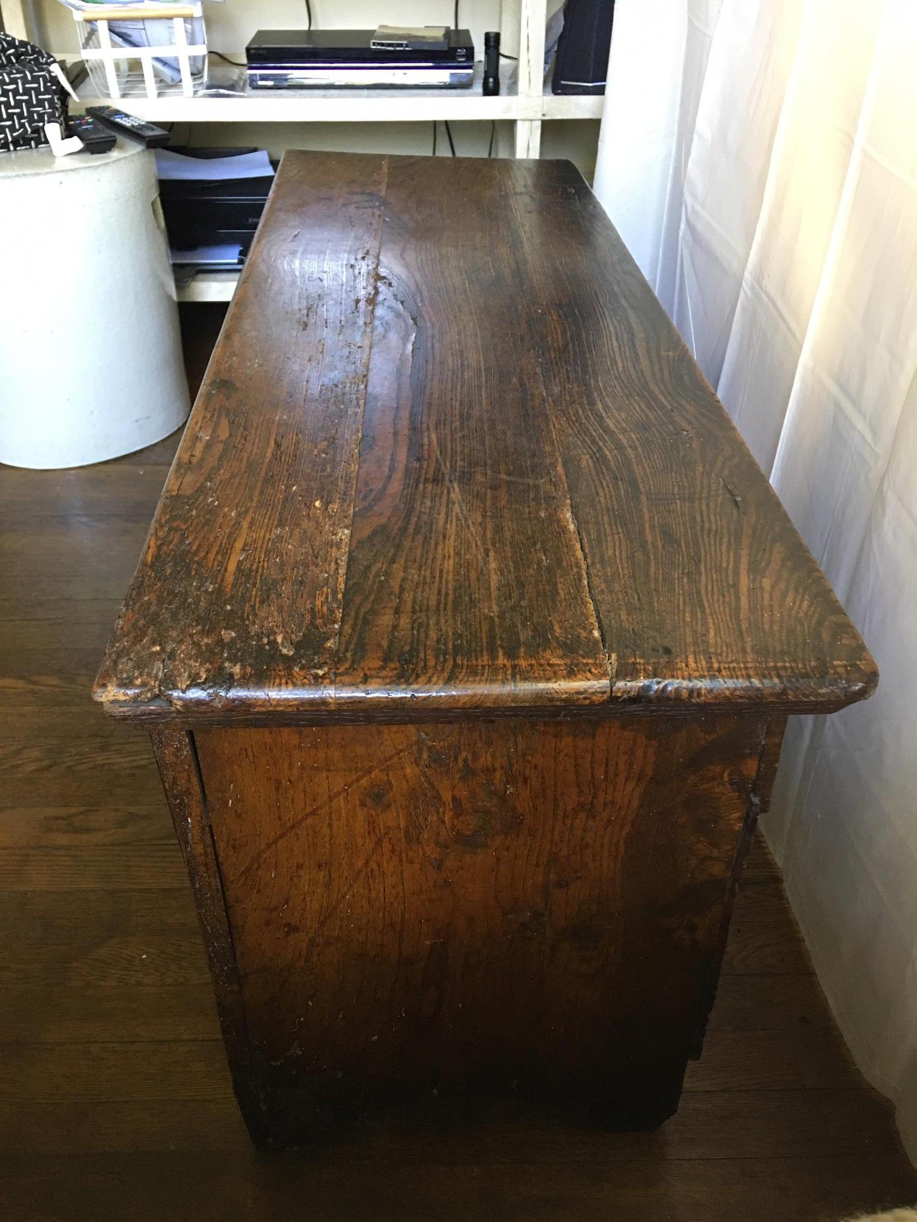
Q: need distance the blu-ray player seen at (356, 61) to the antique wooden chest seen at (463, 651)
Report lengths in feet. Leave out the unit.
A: 5.3
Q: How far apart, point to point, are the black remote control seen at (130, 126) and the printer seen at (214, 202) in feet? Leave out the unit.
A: 1.2
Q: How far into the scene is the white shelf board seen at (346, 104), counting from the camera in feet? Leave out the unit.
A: 9.2
